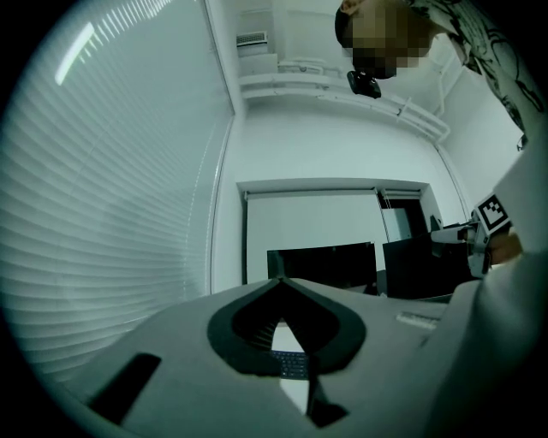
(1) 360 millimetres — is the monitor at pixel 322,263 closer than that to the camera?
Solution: no
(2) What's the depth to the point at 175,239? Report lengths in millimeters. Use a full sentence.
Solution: The camera is separated from the point at 175,239 by 392 millimetres.
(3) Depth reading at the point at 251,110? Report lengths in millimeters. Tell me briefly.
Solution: The point at 251,110 is at a depth of 1376 millimetres.
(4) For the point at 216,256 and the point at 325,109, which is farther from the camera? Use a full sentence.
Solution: Of the point at 216,256 and the point at 325,109, the one sitting further away is the point at 325,109.
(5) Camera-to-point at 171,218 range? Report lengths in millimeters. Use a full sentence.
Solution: Looking through the camera, the point at 171,218 is about 381 millimetres away.
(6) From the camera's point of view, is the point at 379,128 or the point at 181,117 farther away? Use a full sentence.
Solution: From the camera's viewpoint, the farther of the point at 181,117 and the point at 379,128 is the point at 379,128.
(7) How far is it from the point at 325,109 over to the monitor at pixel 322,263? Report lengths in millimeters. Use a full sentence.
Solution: Measured point to point, the point at 325,109 and the monitor at pixel 322,263 are 1856 millimetres apart.
